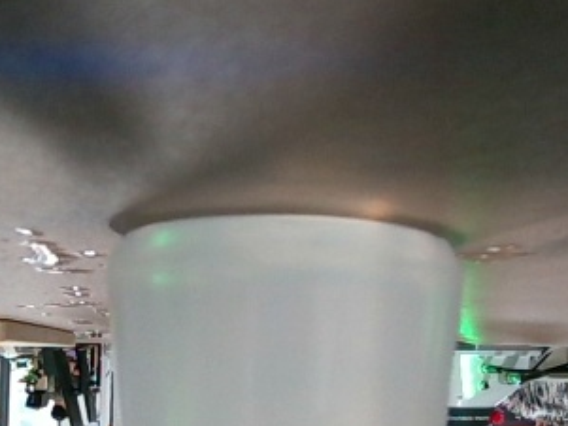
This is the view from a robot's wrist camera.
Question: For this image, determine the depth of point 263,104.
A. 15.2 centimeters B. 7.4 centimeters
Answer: B

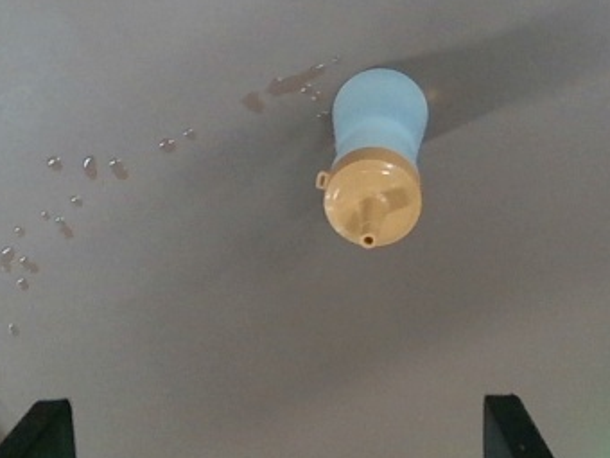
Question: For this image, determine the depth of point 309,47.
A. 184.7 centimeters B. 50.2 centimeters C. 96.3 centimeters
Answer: B

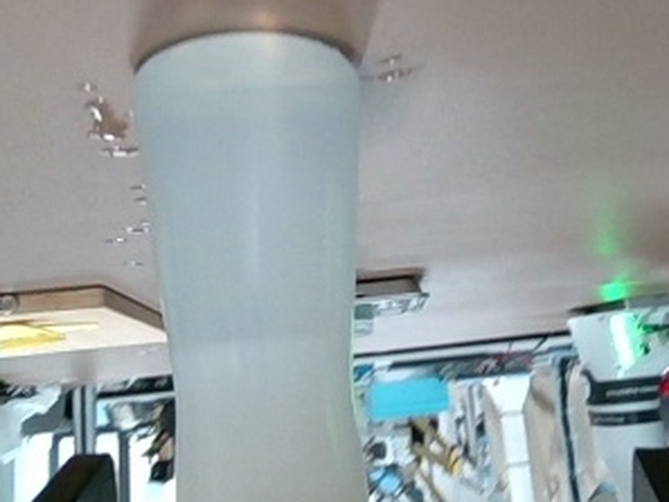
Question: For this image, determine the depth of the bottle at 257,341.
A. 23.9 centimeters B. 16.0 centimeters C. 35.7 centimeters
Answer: A

